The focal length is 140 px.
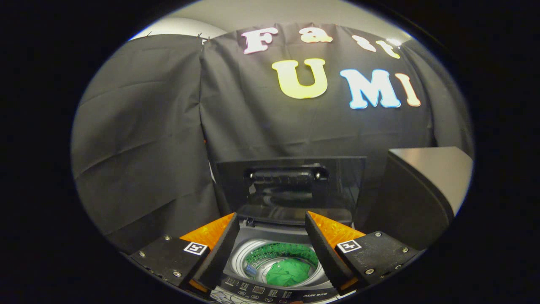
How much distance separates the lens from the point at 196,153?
0.662 meters

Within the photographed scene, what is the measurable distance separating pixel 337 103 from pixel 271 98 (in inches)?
14.86

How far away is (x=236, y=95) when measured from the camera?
688mm

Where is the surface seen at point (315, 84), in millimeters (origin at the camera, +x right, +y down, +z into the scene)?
(239, -482, 662)

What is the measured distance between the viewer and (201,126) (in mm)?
685

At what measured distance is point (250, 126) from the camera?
72.9 cm

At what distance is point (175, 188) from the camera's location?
0.562 m

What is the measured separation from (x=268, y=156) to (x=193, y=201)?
0.518 metres

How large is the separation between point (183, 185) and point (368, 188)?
1.099 m

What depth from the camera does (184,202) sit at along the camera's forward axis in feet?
1.947

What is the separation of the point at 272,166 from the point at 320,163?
0.341 feet

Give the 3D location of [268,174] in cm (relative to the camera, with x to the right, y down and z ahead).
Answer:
(-1.3, 4.5, 31.5)

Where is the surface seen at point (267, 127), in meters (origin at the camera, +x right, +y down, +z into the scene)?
(-0.034, -0.187, 0.730)

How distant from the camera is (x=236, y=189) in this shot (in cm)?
36.7

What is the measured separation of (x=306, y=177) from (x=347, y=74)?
2.568 ft

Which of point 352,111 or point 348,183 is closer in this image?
point 348,183

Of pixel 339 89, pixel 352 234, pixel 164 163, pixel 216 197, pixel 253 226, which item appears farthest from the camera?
pixel 216 197

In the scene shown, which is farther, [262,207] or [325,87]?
[325,87]

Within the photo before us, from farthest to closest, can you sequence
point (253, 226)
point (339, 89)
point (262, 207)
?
point (339, 89)
point (262, 207)
point (253, 226)

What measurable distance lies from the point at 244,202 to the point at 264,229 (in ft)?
0.353

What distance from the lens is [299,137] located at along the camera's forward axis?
72.8 cm

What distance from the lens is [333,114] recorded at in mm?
681

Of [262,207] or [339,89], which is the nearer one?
[262,207]
